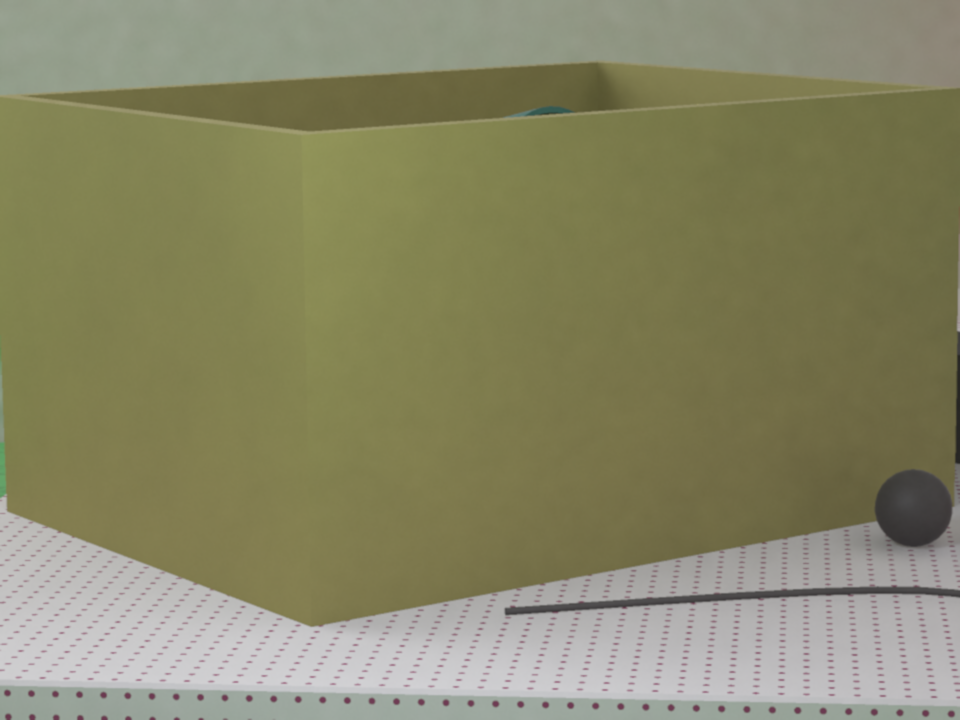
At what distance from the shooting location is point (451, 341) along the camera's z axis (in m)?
1.314

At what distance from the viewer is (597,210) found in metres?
1.353

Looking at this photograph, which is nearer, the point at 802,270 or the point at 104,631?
the point at 104,631

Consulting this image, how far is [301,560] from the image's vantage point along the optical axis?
1290 mm

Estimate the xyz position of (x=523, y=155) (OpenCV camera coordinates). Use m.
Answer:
(0.020, -0.094, 1.324)

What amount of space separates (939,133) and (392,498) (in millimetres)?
370

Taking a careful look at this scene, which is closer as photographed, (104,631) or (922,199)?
(104,631)

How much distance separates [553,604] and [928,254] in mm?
310

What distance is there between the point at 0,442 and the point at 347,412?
4044 mm

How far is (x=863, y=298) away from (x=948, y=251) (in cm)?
6.2

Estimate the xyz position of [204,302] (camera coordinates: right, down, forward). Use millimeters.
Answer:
(-127, -27, 1336)

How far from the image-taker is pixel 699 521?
1.416m

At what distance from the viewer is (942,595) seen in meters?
1.332

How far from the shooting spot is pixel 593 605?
4.308 ft

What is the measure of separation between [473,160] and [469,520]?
16.6cm

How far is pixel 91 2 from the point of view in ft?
17.124

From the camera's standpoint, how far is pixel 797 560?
55.30 inches

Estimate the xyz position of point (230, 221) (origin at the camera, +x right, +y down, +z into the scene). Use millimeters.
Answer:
(-113, -63, 1309)

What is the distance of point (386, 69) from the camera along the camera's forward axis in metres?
5.555

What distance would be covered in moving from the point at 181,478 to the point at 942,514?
1.218 feet

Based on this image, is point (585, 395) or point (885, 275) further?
point (885, 275)
